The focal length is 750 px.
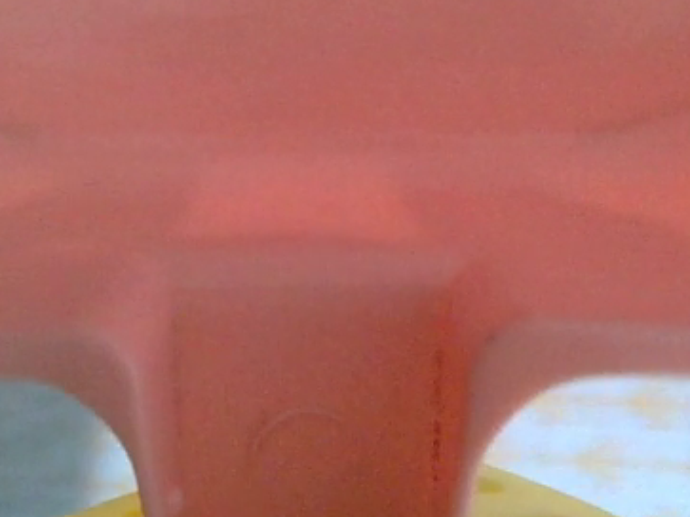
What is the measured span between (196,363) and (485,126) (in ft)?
0.126

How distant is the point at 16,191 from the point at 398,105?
0.127 feet

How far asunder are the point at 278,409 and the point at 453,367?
0.048 ft

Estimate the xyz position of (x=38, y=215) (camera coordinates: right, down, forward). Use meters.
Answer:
(-0.028, -0.004, 0.067)

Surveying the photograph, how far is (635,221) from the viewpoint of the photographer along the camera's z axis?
2.75 inches

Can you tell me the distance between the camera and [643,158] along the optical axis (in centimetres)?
7.5

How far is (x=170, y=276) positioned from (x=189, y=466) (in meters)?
0.016

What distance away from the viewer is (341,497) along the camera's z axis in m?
0.064

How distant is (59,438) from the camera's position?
2.553ft

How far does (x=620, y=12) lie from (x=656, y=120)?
12 mm

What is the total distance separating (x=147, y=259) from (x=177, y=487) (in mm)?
19

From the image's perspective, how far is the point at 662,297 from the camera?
0.063 metres

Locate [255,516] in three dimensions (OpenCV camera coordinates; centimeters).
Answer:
(-0.8, 2.2, 6.4)

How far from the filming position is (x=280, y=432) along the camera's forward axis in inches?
2.45

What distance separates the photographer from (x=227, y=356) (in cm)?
6.0

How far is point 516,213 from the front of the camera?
69 millimetres

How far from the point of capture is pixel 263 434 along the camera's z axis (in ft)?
0.204

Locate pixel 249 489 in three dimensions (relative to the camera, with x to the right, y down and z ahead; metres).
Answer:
(-0.008, 0.019, 0.064)
